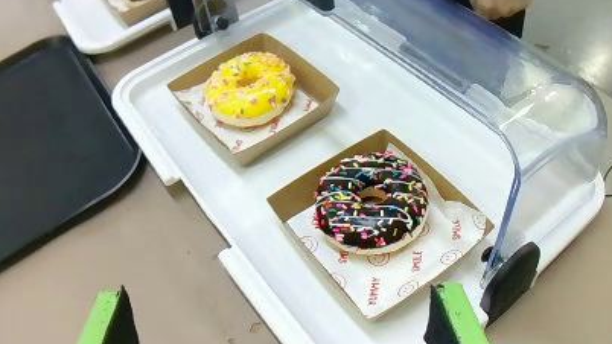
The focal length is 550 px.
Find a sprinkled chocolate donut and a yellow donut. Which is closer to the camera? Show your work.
Sprinkled chocolate donut: at (370, 198), depth ≈ 44.1 cm
Yellow donut: at (251, 87), depth ≈ 55.5 cm
Comparison: 44.1 < 55.5
Closer to the camera: sprinkled chocolate donut
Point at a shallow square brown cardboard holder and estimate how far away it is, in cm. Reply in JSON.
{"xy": [312, 82], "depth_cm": 56.3}
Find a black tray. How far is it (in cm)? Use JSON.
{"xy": [26, 148], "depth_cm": 58.2}
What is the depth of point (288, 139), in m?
0.538
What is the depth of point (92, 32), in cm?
71.4
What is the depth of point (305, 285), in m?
0.431
